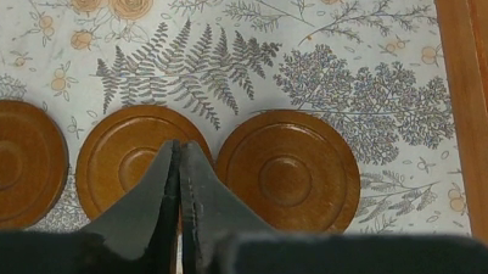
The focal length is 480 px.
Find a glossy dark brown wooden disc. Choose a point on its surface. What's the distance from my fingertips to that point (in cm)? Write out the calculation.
Where the fingertips would meet: pixel (180, 152), depth ~ 14.9 cm
Glossy dark brown wooden disc: pixel (291, 167), depth ~ 36.5 cm
Ahead = object depth - fingertip depth = 36.5 - 14.9 = 21.6 cm
Right of the fingertips ~ 8.4 cm
Down from the fingertips ~ 3.8 cm
Distance = sqrt(ahead**2 + right**2 + down**2) = sqrt(21.6**2 + 8.4**2 + 3.8**2) = 23.5 cm
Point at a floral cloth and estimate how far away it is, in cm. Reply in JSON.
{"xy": [220, 7], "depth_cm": 41.4}
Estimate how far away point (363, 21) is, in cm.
39.8
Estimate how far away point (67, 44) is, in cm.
42.0
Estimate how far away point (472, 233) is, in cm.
34.6
